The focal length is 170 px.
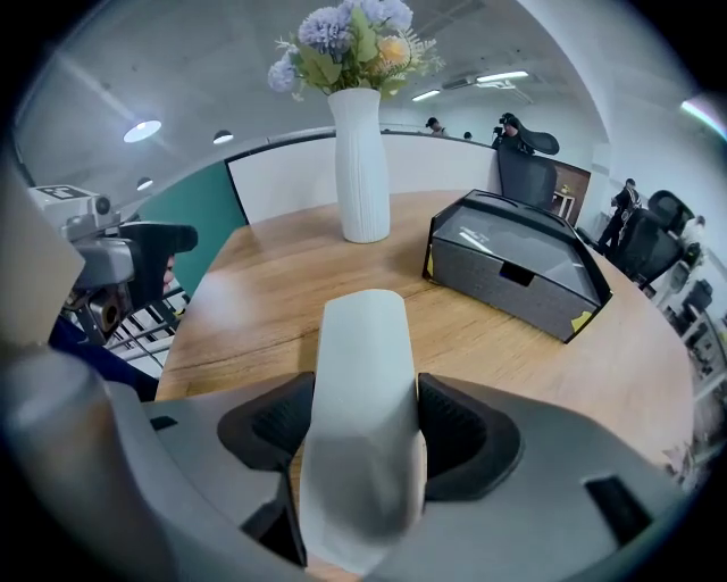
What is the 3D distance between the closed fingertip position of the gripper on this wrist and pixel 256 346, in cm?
12.2

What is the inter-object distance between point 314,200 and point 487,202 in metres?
0.47

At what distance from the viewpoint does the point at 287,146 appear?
37.2 cm

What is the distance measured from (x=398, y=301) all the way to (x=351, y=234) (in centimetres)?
22.3

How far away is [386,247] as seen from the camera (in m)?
0.28

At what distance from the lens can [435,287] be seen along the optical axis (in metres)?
0.21

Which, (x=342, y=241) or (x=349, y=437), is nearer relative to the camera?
(x=349, y=437)

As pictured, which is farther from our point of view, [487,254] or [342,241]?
[342,241]

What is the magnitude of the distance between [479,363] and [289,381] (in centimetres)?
15.3

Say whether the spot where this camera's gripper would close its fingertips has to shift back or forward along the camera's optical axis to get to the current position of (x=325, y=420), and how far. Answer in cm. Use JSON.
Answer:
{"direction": "back", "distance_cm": 3.1}

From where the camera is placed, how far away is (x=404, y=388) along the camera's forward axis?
81 millimetres

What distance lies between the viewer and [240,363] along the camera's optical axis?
146mm

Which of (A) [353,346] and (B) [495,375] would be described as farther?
(B) [495,375]

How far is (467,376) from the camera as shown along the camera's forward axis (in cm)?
12.5

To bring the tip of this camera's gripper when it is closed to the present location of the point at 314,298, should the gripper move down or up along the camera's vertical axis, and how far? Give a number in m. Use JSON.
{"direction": "up", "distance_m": 0.044}

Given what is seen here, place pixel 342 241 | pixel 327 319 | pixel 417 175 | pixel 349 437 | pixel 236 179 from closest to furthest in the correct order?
pixel 349 437, pixel 327 319, pixel 342 241, pixel 236 179, pixel 417 175

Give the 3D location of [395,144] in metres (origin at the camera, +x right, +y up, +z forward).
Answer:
(0.100, 0.479, 0.458)

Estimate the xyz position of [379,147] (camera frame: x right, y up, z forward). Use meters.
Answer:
(0.022, 0.212, 0.209)

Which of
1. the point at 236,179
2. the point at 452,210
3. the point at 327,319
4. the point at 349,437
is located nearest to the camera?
the point at 349,437

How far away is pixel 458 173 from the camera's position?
58.2 cm

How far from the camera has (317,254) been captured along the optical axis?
0.28 metres

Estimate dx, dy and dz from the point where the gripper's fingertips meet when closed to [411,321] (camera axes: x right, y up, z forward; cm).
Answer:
(5.5, 2.2, 6.6)

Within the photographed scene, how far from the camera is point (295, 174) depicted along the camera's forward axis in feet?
1.41

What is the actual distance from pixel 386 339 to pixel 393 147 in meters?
0.62

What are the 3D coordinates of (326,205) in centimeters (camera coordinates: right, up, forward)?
(-12.4, 27.6, 51.0)

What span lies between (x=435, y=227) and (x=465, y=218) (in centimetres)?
8.1

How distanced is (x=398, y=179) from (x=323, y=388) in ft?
2.14
